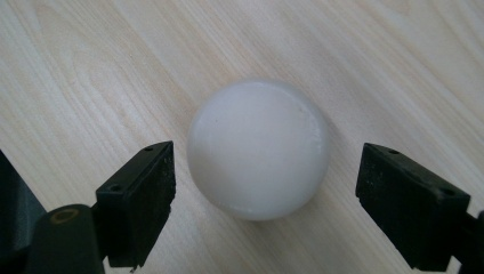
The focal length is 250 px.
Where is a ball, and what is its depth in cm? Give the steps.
Location: (257, 150)
Opposite edges: (187, 150), (329, 150)
Size in the image = 329 − 187 = 142 px
True size ≈ 6.3 cm
Depth = focal length × true size / size in the image = 250 × 6.3 / 142 = 11.1 cm
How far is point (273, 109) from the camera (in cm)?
10.8
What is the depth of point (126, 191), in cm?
6.3
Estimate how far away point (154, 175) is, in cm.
7.7
